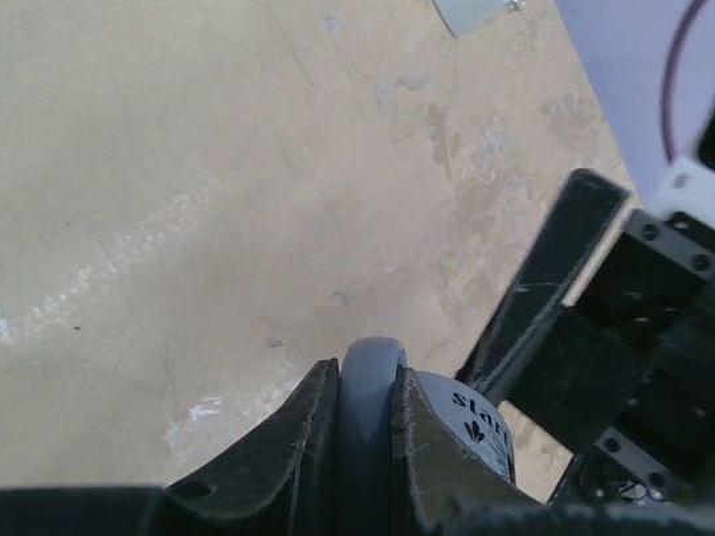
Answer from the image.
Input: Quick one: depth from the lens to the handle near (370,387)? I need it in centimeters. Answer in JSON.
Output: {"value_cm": 12.6}
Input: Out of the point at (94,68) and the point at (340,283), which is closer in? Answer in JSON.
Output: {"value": "point at (94,68)"}
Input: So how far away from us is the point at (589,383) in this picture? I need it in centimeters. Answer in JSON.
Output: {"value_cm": 21.2}
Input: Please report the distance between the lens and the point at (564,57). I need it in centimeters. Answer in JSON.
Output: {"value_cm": 68.3}
